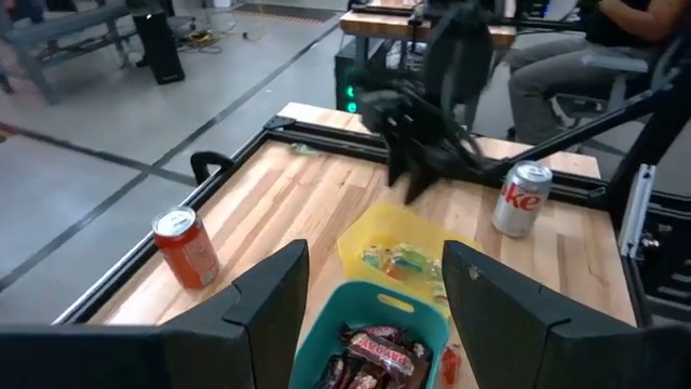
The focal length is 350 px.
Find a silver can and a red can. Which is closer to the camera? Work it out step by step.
Silver can: pixel (526, 187), depth: about 53.2 cm
Red can: pixel (180, 237), depth: about 45.8 cm
Depths: 45.8 < 53.2
Closer: red can
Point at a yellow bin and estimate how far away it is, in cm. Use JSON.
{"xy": [387, 226], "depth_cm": 58.4}
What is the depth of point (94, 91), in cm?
307.8
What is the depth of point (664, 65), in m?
1.491
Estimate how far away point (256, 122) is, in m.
2.623
